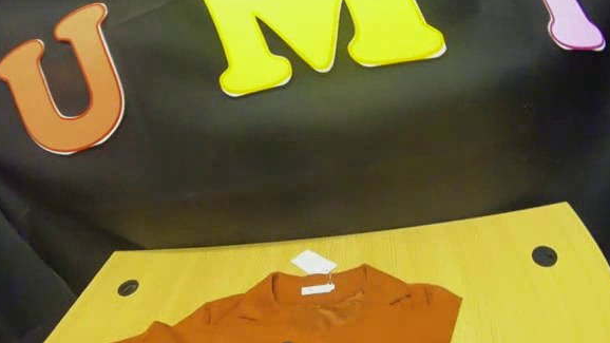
the spot at pixel (114, 5) depth from viewpoint: 298 mm.
straight-line distance the spot at pixel (114, 5) to the spot at pixel (46, 258): 646 mm.
depth to the spot at pixel (144, 30): 313 mm.
depth excess of the spot at pixel (46, 258) over the spot at pixel (261, 37): 267 mm.
nearest pick (the spot at pixel (1, 31), the spot at pixel (16, 228)): The spot at pixel (1, 31).
